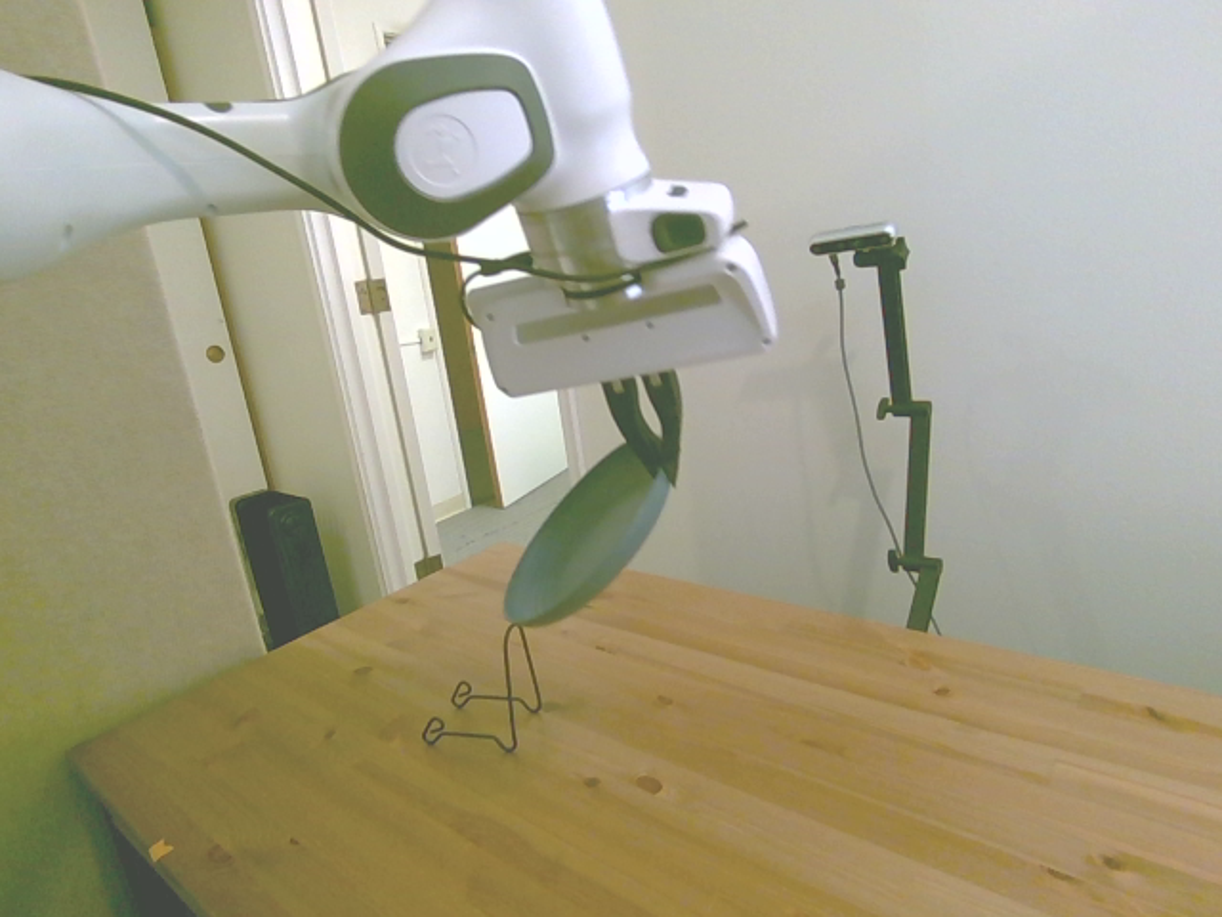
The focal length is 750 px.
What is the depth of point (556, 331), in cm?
50.3
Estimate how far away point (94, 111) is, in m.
0.379
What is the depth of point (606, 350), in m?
0.503
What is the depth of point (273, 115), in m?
0.443
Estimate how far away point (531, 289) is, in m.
0.490
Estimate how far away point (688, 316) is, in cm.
47.9
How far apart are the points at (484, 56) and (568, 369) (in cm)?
20.3
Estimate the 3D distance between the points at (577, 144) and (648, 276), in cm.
9.1
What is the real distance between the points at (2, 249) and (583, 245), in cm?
27.6
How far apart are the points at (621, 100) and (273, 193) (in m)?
0.218
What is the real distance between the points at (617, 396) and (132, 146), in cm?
31.6
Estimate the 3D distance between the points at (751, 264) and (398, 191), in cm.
20.6
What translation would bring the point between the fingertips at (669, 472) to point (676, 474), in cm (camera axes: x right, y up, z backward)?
0.5, -0.1, 1.3
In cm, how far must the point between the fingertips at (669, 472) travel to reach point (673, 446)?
3.3
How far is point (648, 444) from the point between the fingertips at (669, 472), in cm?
3.6
